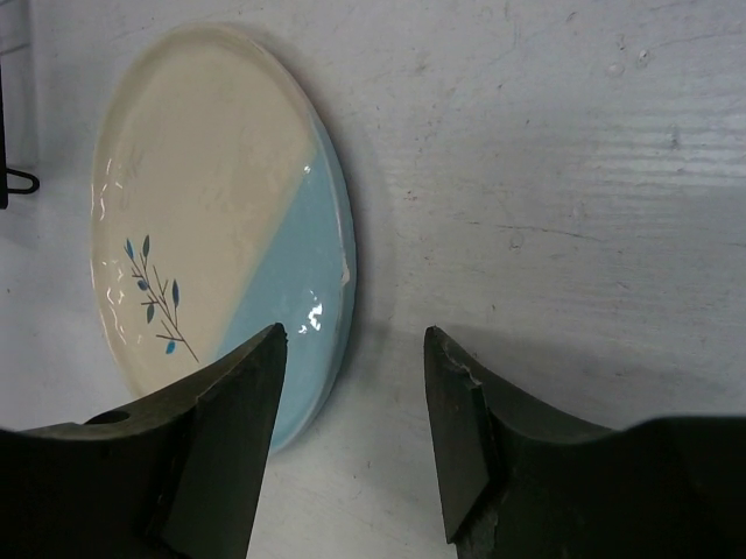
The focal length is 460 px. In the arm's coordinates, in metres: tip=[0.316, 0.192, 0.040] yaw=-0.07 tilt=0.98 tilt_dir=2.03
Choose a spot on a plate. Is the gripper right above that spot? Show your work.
Plate: pixel (224, 239)
Spot straight below the gripper: (398, 326)
Offset right in the picture ≈ -0.098 m
Offset up in the picture ≈ 0.032 m
Picture right, in the arm's axes = (cos(yaw), sin(yaw)) = (cos(-0.07), sin(-0.07)) = (0.998, -0.070)
Picture up, in the arm's axes = (-sin(yaw), cos(yaw)) = (0.070, 0.998)
Move = offset right × picture right + offset up × picture up = -0.098 × (0.998, -0.070) + 0.032 × (0.070, 0.998) = (-0.096, 0.039) m
Target = tip + move = (0.316, 0.192) + (-0.096, 0.039) = (0.220, 0.231) m
Length of the move = √((-0.096)² + 0.039²) = 0.104 m
Lined up (within 0.02 m)? 0.104 ≥ 0.02, so no
